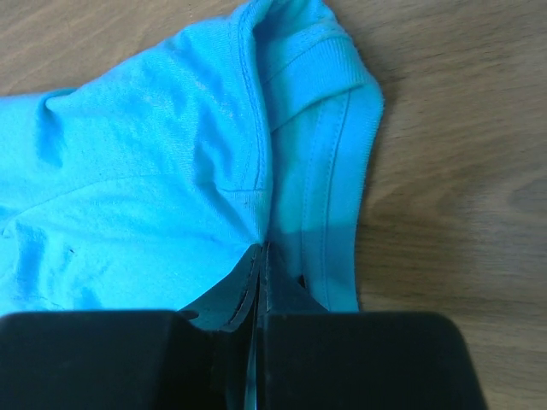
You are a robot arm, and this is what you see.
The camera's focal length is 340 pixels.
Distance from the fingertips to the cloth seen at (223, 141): 2.0 inches.
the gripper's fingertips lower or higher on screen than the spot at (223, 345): Higher.
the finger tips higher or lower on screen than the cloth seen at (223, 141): Lower.
